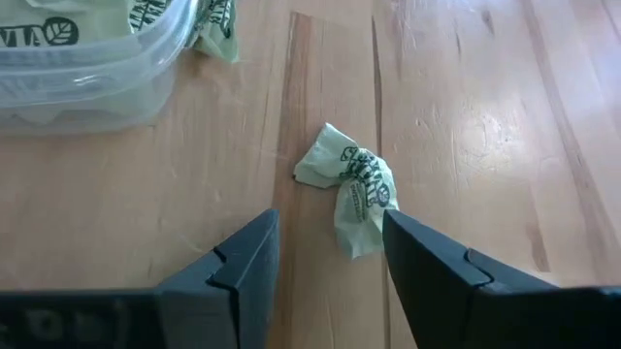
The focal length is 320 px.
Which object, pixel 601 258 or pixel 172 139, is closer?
pixel 172 139

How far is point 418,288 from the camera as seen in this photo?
0.083m

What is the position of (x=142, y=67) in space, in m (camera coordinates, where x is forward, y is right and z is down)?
(0.092, -0.049, -0.031)

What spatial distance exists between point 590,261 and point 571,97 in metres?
0.106

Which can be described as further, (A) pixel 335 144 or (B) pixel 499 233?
(B) pixel 499 233

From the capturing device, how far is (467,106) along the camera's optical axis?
16.5 centimetres

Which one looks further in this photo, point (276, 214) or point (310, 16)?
point (310, 16)

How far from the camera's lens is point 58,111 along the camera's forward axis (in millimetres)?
100

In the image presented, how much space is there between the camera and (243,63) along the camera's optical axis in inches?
5.11

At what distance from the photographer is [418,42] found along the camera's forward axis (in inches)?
6.70

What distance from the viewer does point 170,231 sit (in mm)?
99

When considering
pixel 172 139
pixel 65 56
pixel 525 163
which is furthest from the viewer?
pixel 525 163

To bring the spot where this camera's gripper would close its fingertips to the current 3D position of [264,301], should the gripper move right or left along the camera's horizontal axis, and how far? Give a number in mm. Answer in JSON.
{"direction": "left", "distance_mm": 22}

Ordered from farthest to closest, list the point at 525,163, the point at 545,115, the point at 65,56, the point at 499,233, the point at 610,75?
the point at 610,75 → the point at 545,115 → the point at 525,163 → the point at 499,233 → the point at 65,56

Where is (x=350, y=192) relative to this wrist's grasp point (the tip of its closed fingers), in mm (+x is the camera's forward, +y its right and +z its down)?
(7, 5, -12)

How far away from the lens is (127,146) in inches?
4.10

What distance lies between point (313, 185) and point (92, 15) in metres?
0.085

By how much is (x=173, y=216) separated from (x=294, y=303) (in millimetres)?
49

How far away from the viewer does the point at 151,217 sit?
0.325 ft

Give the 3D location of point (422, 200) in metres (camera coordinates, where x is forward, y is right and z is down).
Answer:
(0.135, 0.049, 0.011)

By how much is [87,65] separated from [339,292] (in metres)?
0.103

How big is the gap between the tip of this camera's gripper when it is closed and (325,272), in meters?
0.017

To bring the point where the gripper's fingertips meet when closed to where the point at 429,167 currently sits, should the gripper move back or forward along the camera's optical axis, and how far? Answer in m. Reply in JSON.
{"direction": "forward", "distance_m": 0.033}

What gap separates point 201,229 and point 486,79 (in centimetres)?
17.1

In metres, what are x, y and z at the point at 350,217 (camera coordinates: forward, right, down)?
(0.114, 0.015, 0.016)

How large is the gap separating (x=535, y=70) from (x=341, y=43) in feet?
0.445

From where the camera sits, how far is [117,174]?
100mm
